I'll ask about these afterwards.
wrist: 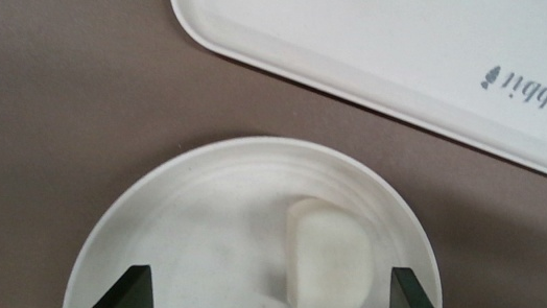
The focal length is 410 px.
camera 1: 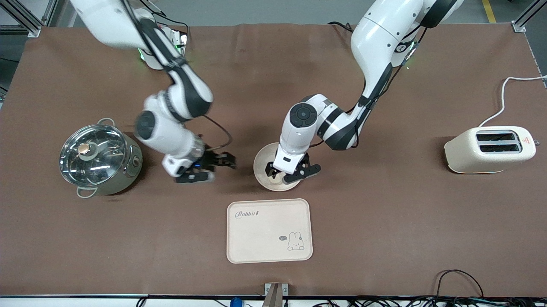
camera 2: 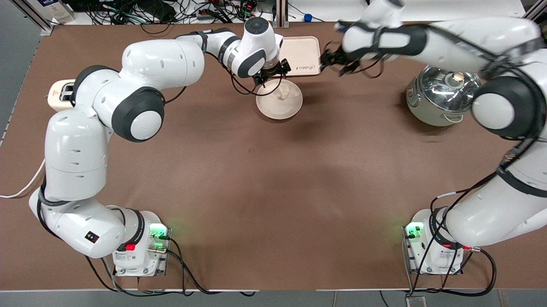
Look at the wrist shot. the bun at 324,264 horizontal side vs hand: right
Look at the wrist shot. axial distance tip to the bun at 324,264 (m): 0.053
